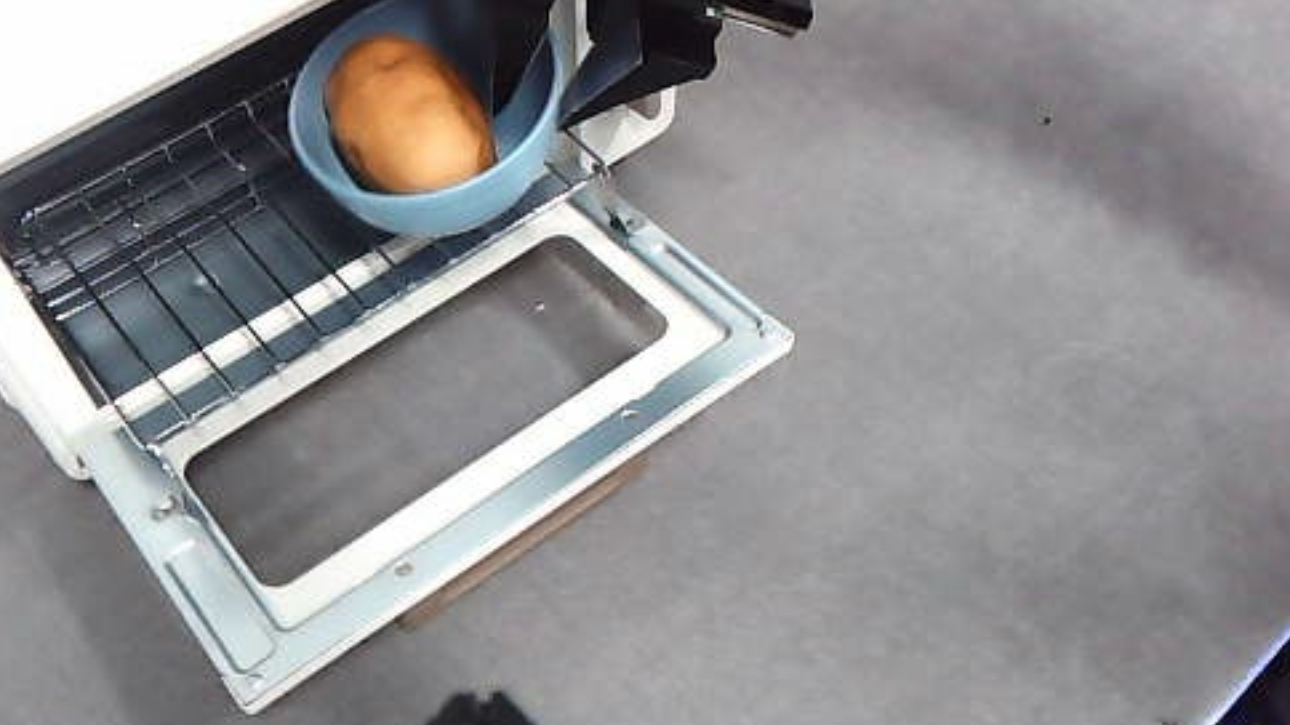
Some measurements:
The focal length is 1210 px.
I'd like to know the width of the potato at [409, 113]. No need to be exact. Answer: ~67 millimeters.
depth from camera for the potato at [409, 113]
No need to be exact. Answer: ~522 millimeters.
